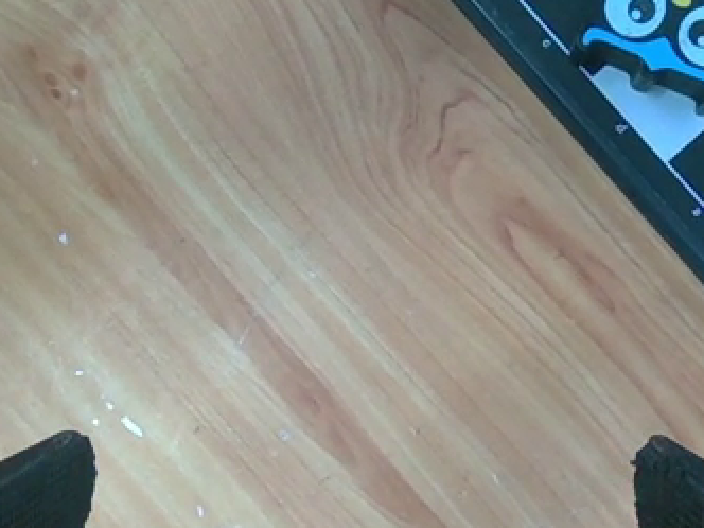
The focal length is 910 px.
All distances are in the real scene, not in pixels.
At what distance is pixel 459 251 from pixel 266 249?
0.067 meters

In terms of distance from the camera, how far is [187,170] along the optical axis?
324 mm

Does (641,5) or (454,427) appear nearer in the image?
(641,5)

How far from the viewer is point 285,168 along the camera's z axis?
1.051ft

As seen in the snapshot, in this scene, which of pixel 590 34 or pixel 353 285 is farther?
pixel 353 285

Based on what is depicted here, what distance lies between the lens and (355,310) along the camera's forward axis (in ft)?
1.035

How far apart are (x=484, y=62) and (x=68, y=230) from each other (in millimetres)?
156

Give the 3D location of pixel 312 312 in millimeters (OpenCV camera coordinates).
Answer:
(-13, 17, 317)

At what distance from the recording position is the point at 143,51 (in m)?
0.327

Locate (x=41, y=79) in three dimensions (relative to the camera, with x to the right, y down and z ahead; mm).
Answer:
(-109, -64, 331)

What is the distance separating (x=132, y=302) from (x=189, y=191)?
44 millimetres

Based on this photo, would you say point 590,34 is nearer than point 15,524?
No

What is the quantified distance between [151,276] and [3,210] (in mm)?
59

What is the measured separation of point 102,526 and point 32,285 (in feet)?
0.293

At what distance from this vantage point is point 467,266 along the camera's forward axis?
31.2 centimetres

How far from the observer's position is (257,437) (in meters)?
0.318

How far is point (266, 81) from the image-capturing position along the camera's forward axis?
1.056 ft

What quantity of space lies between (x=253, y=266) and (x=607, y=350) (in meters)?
0.125

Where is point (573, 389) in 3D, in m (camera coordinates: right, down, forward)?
(0.076, 0.043, 0.306)

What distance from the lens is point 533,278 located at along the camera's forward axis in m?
0.309

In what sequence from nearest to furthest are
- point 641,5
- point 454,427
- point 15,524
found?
point 15,524 → point 641,5 → point 454,427

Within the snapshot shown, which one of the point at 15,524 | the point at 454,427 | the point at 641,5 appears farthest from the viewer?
the point at 454,427

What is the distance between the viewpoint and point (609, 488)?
30.3 centimetres
